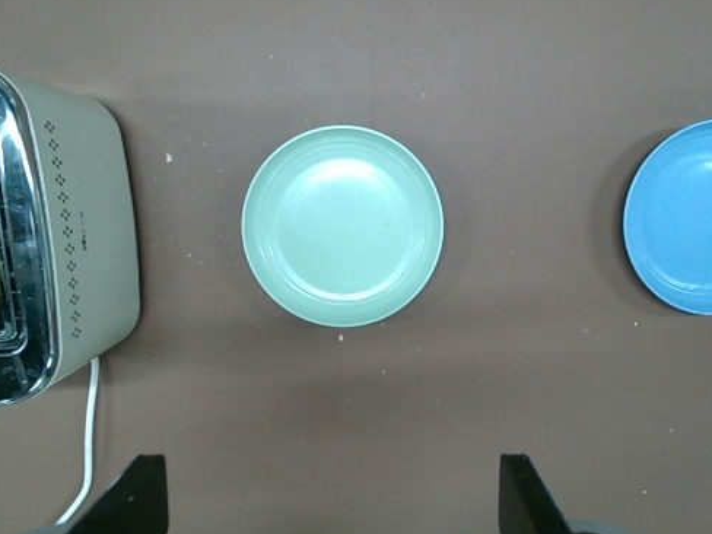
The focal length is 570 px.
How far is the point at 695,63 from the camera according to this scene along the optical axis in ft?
1.799

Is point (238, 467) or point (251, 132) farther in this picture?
point (238, 467)

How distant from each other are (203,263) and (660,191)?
469mm

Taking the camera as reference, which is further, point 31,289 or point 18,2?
point 18,2

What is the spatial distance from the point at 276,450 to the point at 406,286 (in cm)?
22.7

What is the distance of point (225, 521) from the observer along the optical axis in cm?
62.6

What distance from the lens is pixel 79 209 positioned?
1.490ft

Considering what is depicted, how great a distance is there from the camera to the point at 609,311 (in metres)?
0.587

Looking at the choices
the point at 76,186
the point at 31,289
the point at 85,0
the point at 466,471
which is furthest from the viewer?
the point at 466,471

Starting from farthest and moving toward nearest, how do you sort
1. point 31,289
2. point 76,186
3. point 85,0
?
point 85,0 → point 76,186 → point 31,289

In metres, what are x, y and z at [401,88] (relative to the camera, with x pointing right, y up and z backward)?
(0.046, 0.178, -0.556)

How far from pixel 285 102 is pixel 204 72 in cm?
8.4

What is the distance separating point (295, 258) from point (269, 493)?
0.261 m

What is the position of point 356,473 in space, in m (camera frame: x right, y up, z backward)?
(0.001, -0.223, -0.616)

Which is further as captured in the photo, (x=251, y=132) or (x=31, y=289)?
(x=251, y=132)

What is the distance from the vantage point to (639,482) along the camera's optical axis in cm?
61.6

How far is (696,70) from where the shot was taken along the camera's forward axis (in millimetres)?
549

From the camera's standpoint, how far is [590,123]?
558 mm

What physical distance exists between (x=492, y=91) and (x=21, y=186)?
420 mm

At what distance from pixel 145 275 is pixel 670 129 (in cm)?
55.6

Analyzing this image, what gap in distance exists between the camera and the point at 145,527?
13.9cm

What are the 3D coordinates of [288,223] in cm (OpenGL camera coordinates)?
(-6.8, 4.3, -56.8)

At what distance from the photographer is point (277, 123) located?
0.562 meters
